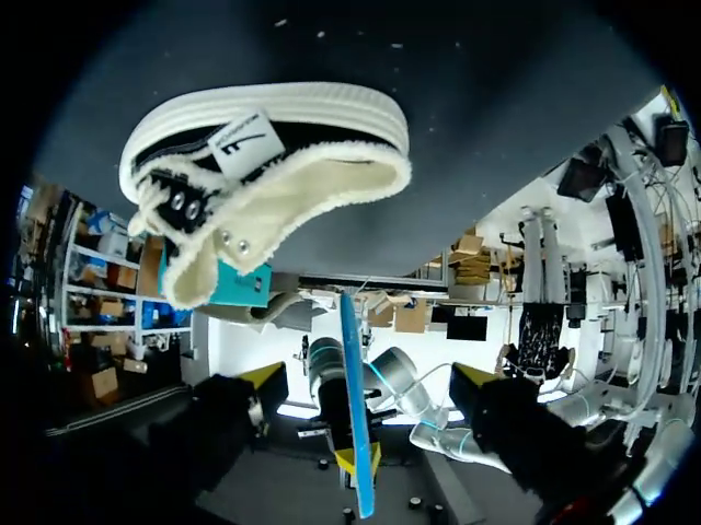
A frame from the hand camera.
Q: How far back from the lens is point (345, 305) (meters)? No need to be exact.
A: 0.15m
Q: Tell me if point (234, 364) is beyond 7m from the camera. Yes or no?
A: no
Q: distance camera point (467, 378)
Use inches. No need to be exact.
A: 3in
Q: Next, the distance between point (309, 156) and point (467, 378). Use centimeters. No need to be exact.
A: 12cm
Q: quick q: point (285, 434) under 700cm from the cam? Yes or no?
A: yes
